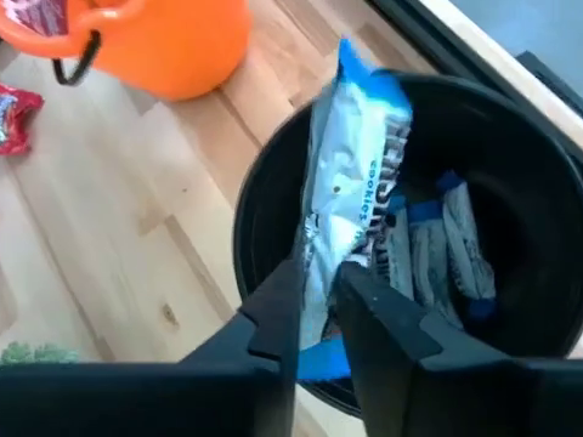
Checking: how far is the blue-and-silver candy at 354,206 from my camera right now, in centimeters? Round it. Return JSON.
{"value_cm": 11}
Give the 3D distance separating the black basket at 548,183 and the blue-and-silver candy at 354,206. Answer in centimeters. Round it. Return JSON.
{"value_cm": 11}
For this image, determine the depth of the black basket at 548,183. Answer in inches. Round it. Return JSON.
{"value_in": 6}
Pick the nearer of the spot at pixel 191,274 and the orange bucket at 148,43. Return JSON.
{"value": "orange bucket at 148,43"}
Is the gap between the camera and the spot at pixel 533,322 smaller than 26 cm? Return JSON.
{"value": true}
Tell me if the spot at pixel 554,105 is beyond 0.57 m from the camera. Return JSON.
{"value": false}
